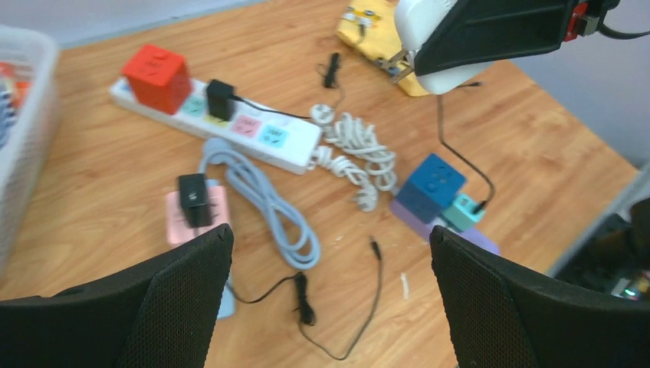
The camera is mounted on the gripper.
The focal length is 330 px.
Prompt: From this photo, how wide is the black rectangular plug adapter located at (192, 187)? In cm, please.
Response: 2.6 centimeters.

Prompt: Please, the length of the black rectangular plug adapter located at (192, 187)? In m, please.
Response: 0.054 meters.

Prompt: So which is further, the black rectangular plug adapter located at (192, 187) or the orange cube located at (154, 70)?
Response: The orange cube.

